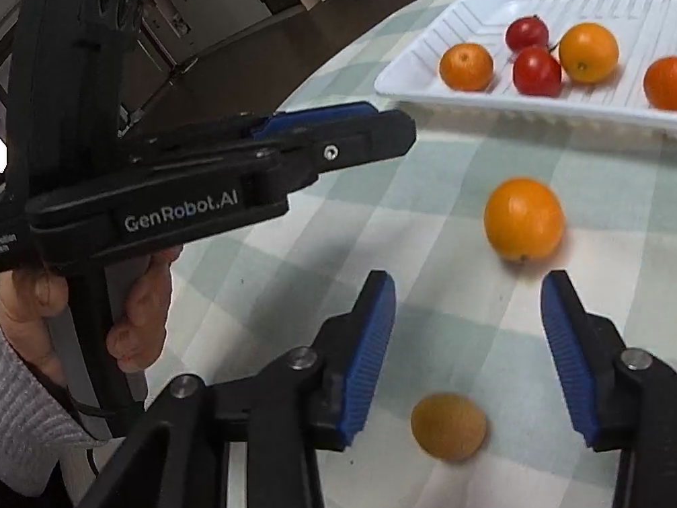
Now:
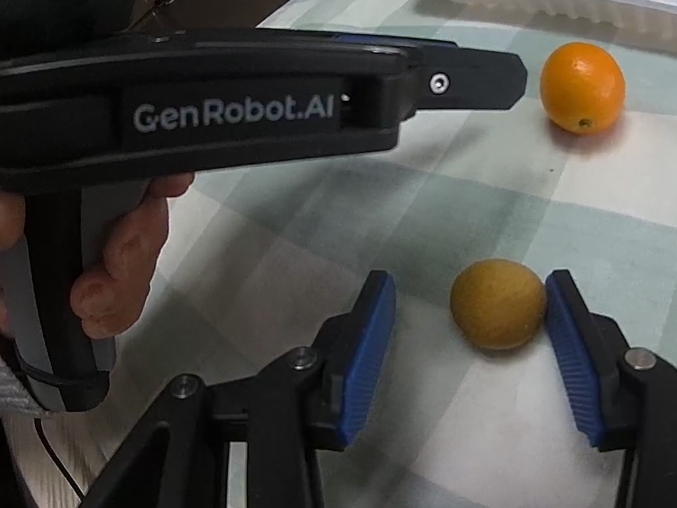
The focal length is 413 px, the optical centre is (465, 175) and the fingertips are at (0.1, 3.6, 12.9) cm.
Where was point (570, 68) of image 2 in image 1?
[508, 206]
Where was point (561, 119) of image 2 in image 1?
[503, 254]
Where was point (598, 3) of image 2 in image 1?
[548, 111]
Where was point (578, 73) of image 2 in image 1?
[515, 212]
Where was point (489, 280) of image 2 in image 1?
[441, 412]
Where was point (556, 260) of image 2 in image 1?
[501, 384]
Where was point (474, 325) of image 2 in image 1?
[427, 445]
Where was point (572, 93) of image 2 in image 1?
[510, 232]
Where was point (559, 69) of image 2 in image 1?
[499, 206]
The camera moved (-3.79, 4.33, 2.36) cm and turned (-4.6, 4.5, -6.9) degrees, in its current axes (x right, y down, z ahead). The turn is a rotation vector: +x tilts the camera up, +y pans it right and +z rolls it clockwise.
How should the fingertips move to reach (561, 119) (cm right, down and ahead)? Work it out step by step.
Match in image 1: (503, 254)
Lens distortion: small
Corrected for the turn = (503, 254) rotated by (4.6, -4.5, 6.9) degrees = (463, 222)
Shift in y = 222 − 119 = 103 px
Pixels from centre = 222 − 175 = 47 px
Depth = (focal length × move down − pixels from centre × move ahead) / shift = (413 × 4.33 − 47 × 2.36) / 103 = (1788.29 − 110.92) / 103 = 1677.37 / 103 = 16.3 cm
Right of the camera = (x − centre x) × depth / focal length = (561 − 465) × 16.3 / 413 = 3.8 cm
Down from the camera = (y − centre y) × depth / focal length = (119 − 175) × 16.3 / 413 = -2.2 cm
Offset = (right, down, depth) − fingertips = (3.8, -2.2, 16.3) − (0.1, 3.6, 12.9) = (3.7, -5.8, 3.4) cm
Between the fingers? no
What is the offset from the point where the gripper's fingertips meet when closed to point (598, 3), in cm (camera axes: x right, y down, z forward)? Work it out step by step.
Match in image 1: (548, 111)
Lens distortion: too large to triangulate
Depth ≈ 20.1 cm
Right of the camera ≈ 7.1 cm
Down from the camera ≈ -9.3 cm
Offset = (right, down, depth) − fingertips = (7.1, -9.3, 20.1) − (0.1, 3.6, 12.9) = (7.0, -12.9, 7.2) cm
Between the fingers? no
